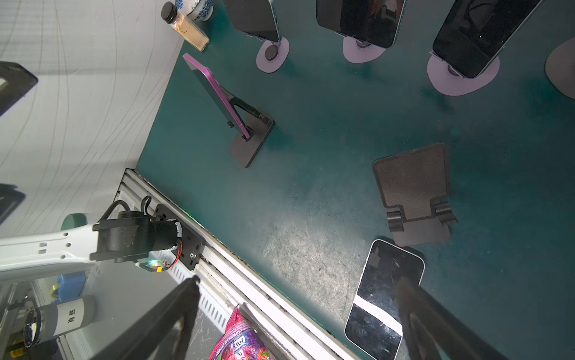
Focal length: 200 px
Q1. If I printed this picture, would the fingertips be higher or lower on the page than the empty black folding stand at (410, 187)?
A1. The fingertips are lower in the picture.

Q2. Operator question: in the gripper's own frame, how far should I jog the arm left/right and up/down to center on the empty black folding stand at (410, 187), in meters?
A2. In the end effector's frame, pointing the fingers straight at the empty black folding stand at (410, 187) calls for a shift of 0.124 m right and 0.024 m down.

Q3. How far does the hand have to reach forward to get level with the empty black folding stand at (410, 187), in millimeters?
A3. The empty black folding stand at (410, 187) is 127 mm ahead.

